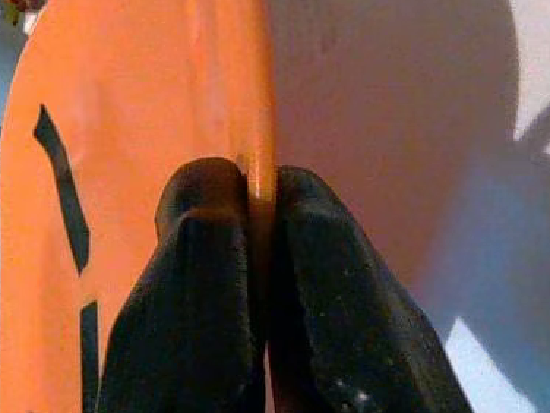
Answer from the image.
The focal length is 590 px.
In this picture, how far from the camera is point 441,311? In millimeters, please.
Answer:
approx. 131 mm
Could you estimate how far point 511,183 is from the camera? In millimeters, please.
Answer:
approx. 130 mm
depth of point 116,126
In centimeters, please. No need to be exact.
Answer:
approx. 19 cm
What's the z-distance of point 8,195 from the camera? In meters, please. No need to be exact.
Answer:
approx. 0.29 m
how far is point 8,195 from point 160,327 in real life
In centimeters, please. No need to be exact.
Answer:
approx. 25 cm
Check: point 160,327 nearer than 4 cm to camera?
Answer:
no
